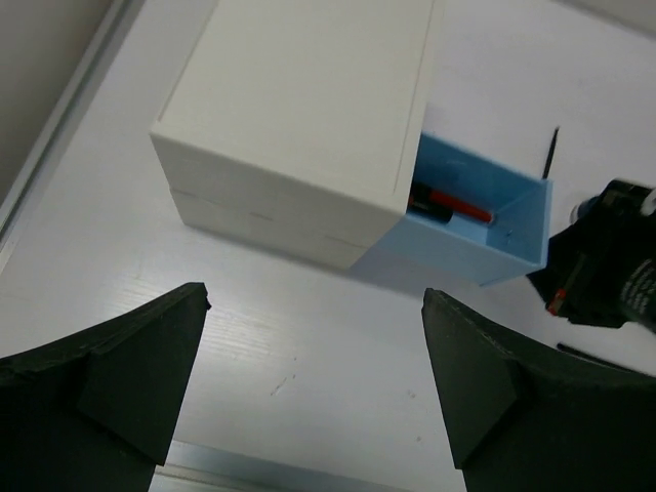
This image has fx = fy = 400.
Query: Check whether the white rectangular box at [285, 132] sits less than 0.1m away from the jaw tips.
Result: no
